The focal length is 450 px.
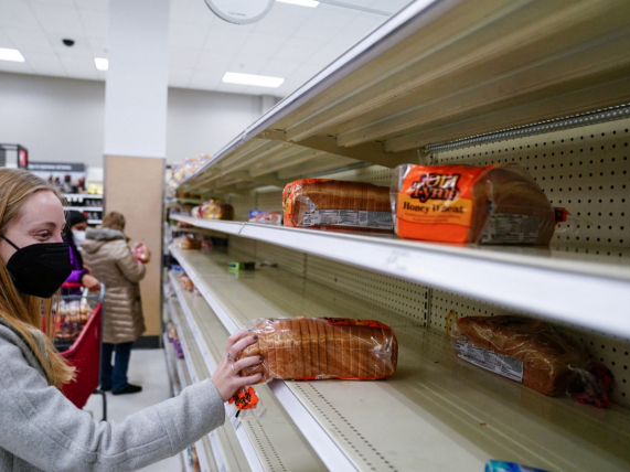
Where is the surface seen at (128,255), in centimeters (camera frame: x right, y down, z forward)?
(-176, 18, 424)

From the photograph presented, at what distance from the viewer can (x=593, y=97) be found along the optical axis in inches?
38.1

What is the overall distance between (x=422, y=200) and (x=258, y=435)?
1079 mm

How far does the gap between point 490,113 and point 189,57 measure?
8170 millimetres

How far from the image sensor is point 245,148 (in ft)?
7.40

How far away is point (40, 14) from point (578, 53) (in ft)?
26.0

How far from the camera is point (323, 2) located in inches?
230

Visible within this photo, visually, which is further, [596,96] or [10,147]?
[10,147]

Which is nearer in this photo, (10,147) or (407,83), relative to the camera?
(407,83)

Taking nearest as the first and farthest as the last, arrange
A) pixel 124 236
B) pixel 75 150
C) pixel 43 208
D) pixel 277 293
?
1. pixel 43 208
2. pixel 277 293
3. pixel 124 236
4. pixel 75 150

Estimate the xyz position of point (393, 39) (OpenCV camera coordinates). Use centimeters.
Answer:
(13, -33, 75)

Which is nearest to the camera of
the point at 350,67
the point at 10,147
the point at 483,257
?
the point at 483,257

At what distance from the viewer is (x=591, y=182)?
1115 mm

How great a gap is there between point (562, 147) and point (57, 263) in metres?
1.42

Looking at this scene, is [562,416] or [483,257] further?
[562,416]

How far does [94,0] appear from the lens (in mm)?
6120

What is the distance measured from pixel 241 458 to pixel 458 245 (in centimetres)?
150

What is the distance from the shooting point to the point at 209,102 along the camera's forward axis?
10750 mm

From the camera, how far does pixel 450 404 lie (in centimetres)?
100

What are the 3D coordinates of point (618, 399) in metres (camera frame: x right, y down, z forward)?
(0.69, 0.37, 1.01)

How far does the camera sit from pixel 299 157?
7.45 ft

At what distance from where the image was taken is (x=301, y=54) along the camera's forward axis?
796 cm

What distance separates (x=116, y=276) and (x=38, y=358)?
331cm
